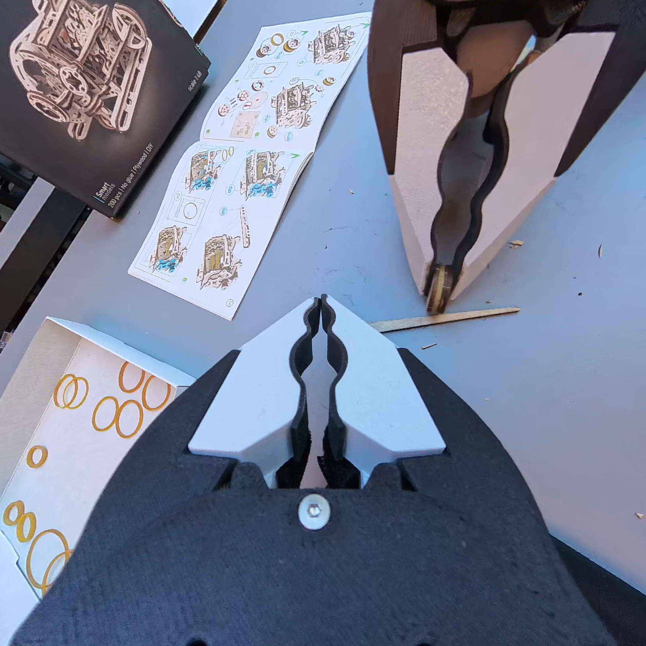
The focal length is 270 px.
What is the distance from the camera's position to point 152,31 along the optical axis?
0.250 metres

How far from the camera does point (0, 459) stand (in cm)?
22.8

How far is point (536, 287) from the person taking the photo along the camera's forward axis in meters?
0.145

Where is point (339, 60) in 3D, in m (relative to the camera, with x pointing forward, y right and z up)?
(0.241, 0.014, 0.233)

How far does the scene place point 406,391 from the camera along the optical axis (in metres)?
0.079

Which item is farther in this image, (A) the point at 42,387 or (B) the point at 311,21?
(B) the point at 311,21

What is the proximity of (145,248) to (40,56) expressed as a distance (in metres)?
0.155

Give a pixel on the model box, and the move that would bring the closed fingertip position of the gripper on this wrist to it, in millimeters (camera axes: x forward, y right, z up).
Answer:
(87, 98), offset (85, -206, 183)

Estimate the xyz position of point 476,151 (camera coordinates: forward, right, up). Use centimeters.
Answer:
(17.7, 10.0, 11.2)

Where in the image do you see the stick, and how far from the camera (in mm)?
(444, 319), 154 mm

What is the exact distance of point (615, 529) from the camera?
0.365 feet

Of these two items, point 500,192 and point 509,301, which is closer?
point 500,192

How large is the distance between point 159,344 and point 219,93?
276mm

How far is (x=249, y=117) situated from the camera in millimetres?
256

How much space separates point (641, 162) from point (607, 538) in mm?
184

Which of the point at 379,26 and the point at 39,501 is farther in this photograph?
the point at 39,501

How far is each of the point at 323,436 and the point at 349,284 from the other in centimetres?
9.7

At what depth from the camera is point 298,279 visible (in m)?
0.196

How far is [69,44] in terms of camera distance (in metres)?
0.221

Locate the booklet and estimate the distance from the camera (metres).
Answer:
(244, 168), 0.238 metres
